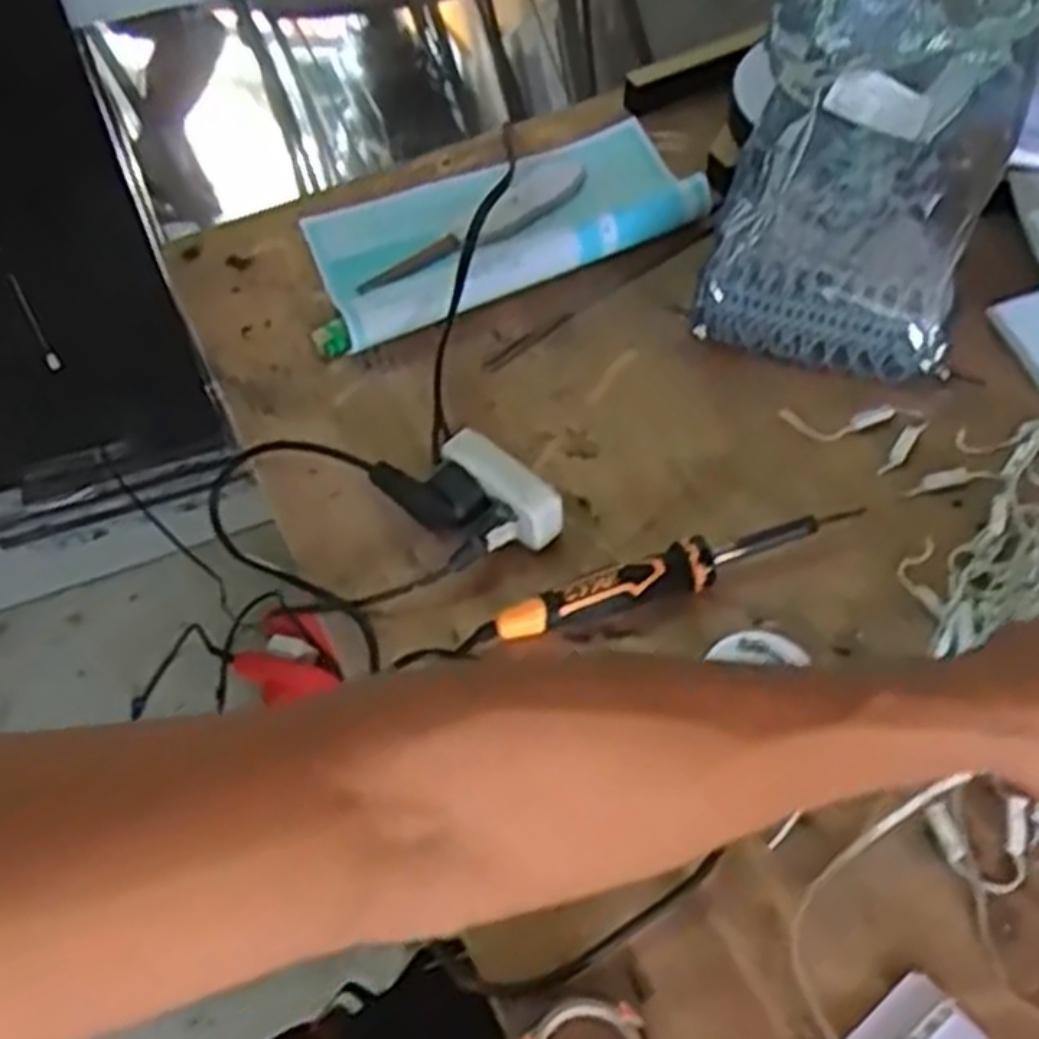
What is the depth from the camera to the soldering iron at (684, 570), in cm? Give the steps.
Edge pixels: (463, 643), (863, 509)
True span parallel to the image plane ≈ 23.3 cm
Span in pixels = √((863 - 463)² + (643 - 509)²) = 422 px
Focal length ≈ 1080 px
Depth = focal length × true span / span in pixels = 1080 × 23.3 / 422 = 59.6 cm
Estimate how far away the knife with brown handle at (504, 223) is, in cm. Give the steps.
Edge pixels: (364, 294), (566, 160)
True span parallel to the image plane ≈ 17.7 cm
Span in pixels = √((566 - 364)² + (294 - 160)²) = 242 px
Depth = focal length × true span / span in pixels = 1080 × 17.7 / 242 = 79.0 cm
